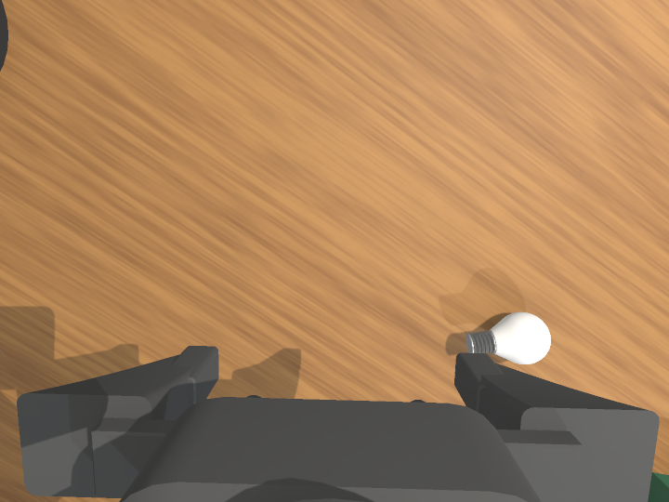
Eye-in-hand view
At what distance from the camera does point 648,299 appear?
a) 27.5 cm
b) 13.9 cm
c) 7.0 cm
a)
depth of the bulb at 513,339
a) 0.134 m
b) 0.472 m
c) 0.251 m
c)
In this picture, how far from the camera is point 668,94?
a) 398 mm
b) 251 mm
b)
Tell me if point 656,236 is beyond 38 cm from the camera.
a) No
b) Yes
a)
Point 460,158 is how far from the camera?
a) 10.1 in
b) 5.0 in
a)
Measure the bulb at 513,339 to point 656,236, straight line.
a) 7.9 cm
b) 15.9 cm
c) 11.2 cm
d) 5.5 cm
c)
